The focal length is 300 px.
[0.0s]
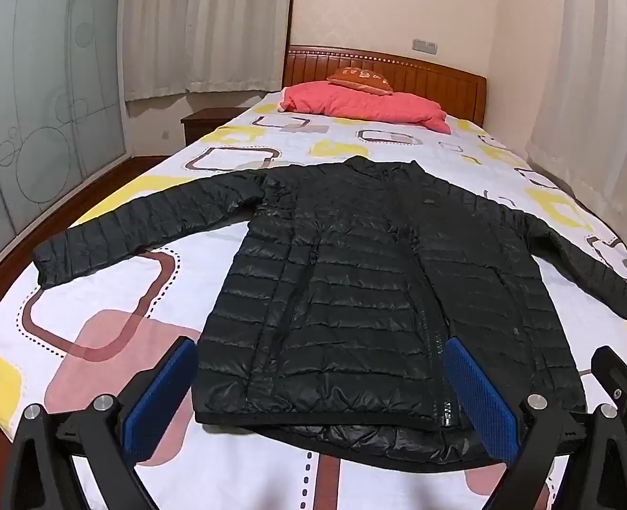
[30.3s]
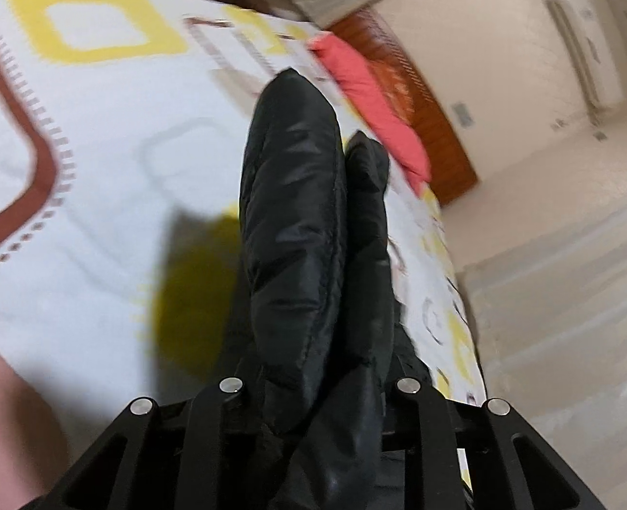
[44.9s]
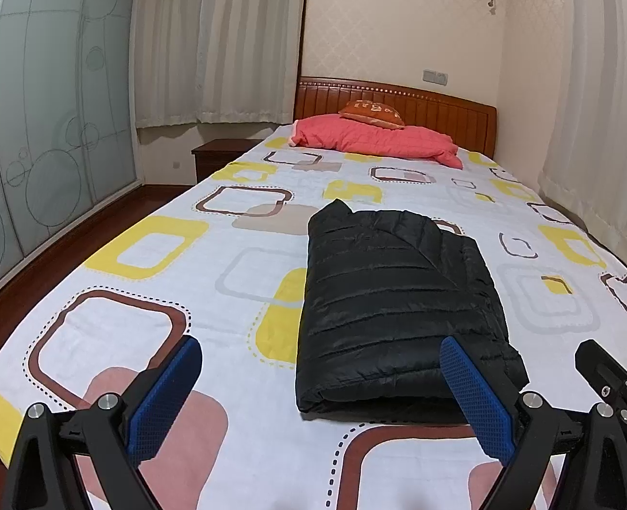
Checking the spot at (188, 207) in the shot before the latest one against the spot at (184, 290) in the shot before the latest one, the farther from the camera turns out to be the spot at (188, 207) in the shot before the latest one.
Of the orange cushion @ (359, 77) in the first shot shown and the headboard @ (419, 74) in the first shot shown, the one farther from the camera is the headboard.
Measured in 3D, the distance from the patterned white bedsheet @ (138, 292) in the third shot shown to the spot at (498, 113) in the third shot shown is 2236 mm.
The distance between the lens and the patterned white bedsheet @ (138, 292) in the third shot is 441 mm.
